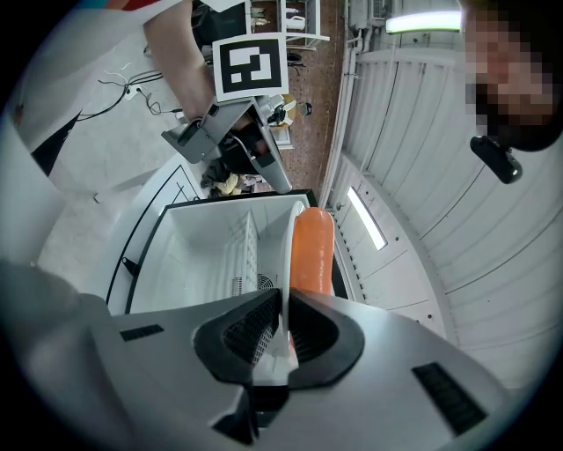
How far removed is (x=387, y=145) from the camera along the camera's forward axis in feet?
4.975

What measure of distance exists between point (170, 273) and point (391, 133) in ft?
8.577

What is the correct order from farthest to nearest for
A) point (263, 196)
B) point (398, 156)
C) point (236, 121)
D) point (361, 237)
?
point (361, 237) → point (398, 156) → point (263, 196) → point (236, 121)

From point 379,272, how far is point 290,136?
8.951ft

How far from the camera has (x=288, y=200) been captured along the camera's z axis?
13.85 inches

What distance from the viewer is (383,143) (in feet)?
5.134

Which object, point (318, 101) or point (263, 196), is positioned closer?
point (263, 196)

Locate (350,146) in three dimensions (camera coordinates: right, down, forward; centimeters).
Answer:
(149.8, -166.8, 249.4)

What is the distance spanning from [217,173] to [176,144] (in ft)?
8.684

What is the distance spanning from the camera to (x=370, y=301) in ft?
7.263

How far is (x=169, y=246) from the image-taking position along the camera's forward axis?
12.68 inches

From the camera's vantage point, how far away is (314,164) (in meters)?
3.048

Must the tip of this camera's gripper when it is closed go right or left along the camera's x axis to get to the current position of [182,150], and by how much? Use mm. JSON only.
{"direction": "left", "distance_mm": 127}

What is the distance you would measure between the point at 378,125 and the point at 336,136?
3.012 feet

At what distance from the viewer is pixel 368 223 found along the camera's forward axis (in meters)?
1.784

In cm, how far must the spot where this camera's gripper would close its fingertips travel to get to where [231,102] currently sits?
18.2

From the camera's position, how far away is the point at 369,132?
185.0cm

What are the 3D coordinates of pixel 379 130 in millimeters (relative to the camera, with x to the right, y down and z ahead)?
(1536, -1451, 1564)

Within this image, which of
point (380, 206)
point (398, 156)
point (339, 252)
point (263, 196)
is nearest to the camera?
point (263, 196)

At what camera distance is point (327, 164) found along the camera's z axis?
2.948 meters

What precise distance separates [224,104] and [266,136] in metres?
0.059

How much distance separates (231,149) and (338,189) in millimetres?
3655

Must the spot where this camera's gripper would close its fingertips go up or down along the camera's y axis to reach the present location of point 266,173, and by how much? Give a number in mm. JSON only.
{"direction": "up", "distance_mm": 120}

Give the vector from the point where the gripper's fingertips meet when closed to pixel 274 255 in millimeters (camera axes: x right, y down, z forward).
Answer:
(-22, 61, 337)

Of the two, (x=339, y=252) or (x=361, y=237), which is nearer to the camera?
(x=361, y=237)

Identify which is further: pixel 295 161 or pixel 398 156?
pixel 295 161

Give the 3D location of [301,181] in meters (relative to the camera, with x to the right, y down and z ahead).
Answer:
(0.503, -1.083, 3.419)
